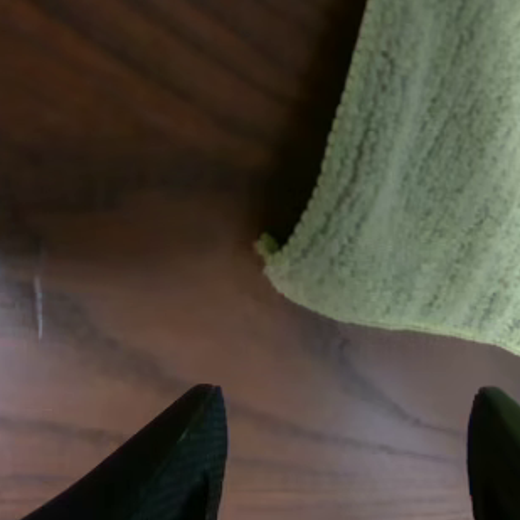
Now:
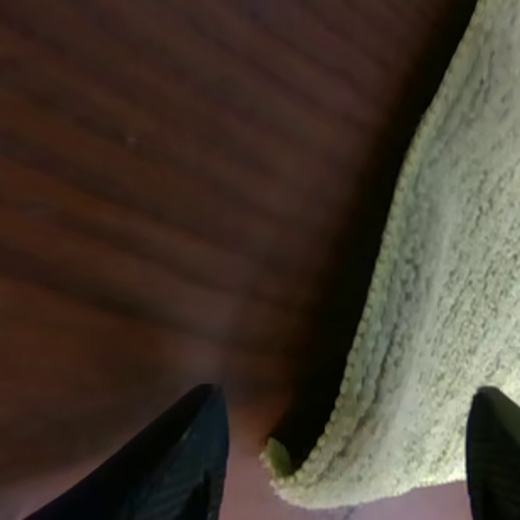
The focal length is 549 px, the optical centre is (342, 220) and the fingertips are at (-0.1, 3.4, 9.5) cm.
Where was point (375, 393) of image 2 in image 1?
[354, 173]
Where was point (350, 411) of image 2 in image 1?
[330, 191]
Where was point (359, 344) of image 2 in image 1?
[337, 126]
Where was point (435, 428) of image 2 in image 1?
[424, 266]
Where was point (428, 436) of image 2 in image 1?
[418, 274]
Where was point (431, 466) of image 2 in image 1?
[422, 308]
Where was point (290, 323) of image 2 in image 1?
[281, 113]
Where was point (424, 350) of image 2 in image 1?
[409, 173]
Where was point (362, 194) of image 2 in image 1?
out of view
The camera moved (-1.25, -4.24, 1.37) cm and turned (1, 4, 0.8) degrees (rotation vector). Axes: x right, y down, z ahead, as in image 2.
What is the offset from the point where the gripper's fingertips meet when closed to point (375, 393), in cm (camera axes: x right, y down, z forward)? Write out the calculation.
Match in image 1: (354, 173)
Lens distortion: small
With the camera's turn undone = (354, 173) rotated by (-1, -4, -0.8) degrees = (315, 183)
Parallax in y = 183 - 393 = -210 px
Pixels from centre = 183 - 220 = -37 px
Depth = (focal length * move down - pixels from centre * move ahead) / parallax = (549 * (-4.24) - (-37) * 1.37) / (-210) = (-2327.76 - (-50.69)) / (-210) = -2277.07 / (-210) = 10.8 cm
Right of the camera = (x - centre x) * depth / focal length = (375 - 342) * 10.8 / 549 = 0.6 cm
Down from the camera = (y - centre y) * depth / focal length = (393 - 220) * 10.8 / 549 = 3.4 cm
From the fingertips = (right, down, depth) - fingertips = (0.6, 3.4, 10.8) - (-0.1, 3.4, 9.5) = (0.7, 0.0, 1.3) cm
Between the fingers? maybe
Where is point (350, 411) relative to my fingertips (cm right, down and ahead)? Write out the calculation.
Match in image 1: (330, 191)
Lens distortion: small
With the camera's turn undone = (330, 191) rotated by (-1, -4, -0.8) degrees = (291, 201)
Parallax in y = 201 - 411 = -210 px
Pixels from centre = 201 - 220 = -19 px
Depth = (focal length * move down - pixels from centre * move ahead) / parallax = (549 * (-4.24) - (-19) * 1.37) / (-210) = (-2327.76 - (-26.03)) / (-210) = -2301.73 / (-210) = 11.0 cm
Right of the camera = (x - centre x) * depth / focal length = (350 - 342) * 11.0 / 549 = 0.2 cm
Down from the camera = (y - centre y) * depth / focal length = (411 - 220) * 11.0 / 549 = 3.8 cm
From the fingertips = (right, down, depth) - fingertips = (0.2, 3.8, 11.0) - (-0.1, 3.4, 9.5) = (0.3, 0.4, 1.5) cm
Between the fingers? maybe
